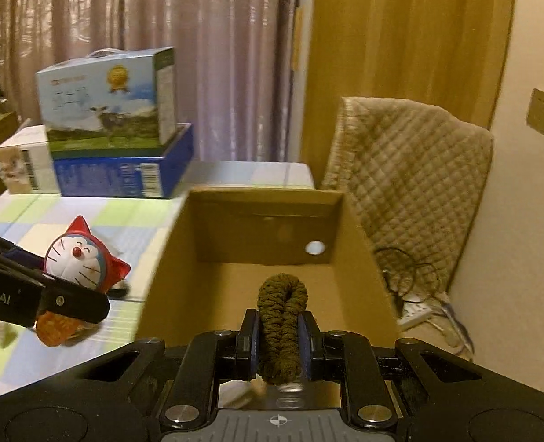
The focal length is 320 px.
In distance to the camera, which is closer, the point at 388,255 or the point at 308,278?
the point at 308,278

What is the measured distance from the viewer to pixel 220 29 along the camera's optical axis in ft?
4.331

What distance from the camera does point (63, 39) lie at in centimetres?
129.8

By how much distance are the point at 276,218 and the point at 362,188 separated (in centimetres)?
37.1

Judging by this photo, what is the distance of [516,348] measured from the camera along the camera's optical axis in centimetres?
54.3

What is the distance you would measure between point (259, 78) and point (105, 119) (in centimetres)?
100.8

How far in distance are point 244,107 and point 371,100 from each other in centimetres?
94.6

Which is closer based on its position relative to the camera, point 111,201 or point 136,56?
point 136,56

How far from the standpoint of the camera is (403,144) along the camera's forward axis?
70.4 cm

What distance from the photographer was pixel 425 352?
0.078 metres

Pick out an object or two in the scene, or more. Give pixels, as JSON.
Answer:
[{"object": "brown braided hair tie", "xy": [281, 314]}]

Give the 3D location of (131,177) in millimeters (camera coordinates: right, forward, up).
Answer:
(-280, 614, 90)

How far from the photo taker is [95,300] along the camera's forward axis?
0.511 ft

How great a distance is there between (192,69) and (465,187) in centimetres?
128.8

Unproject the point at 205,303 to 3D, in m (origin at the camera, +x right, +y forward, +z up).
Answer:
(-0.089, 0.425, -0.110)

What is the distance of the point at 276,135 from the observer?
1.575 meters

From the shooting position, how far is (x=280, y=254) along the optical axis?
19.01 inches

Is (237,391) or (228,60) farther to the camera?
(228,60)
